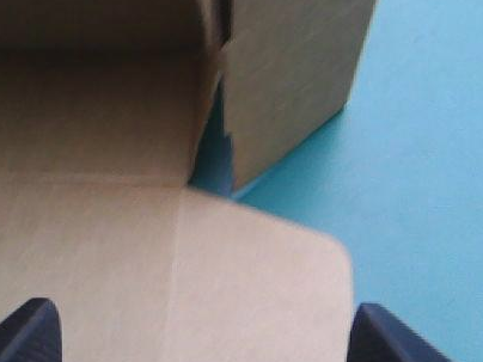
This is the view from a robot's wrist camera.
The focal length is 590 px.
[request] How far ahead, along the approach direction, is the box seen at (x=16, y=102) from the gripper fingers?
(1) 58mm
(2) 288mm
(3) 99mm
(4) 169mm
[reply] 2
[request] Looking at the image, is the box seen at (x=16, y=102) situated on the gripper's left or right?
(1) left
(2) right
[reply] 1
